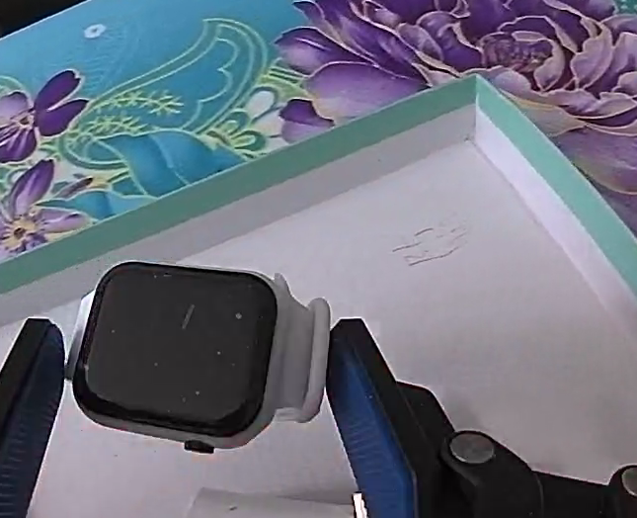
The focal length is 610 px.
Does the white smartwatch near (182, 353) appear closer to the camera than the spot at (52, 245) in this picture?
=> Yes.
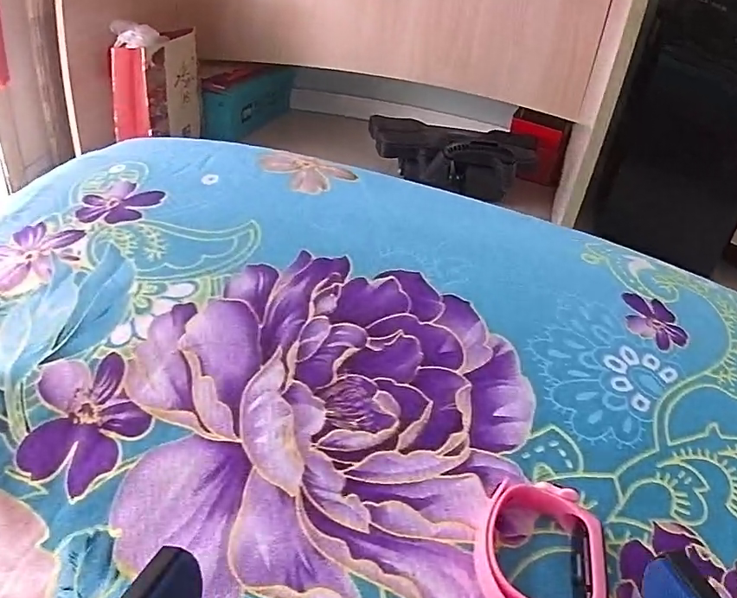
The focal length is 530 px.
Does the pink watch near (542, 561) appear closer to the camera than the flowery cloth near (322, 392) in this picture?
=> Yes.
